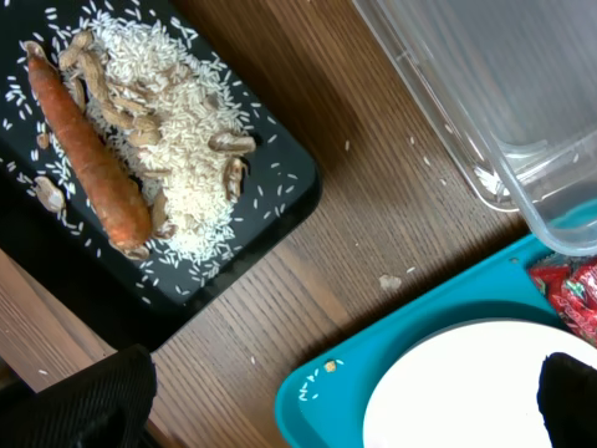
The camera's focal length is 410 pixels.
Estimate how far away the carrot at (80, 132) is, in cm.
24.7
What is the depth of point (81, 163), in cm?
24.1
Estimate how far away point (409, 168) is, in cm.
25.8
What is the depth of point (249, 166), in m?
0.261
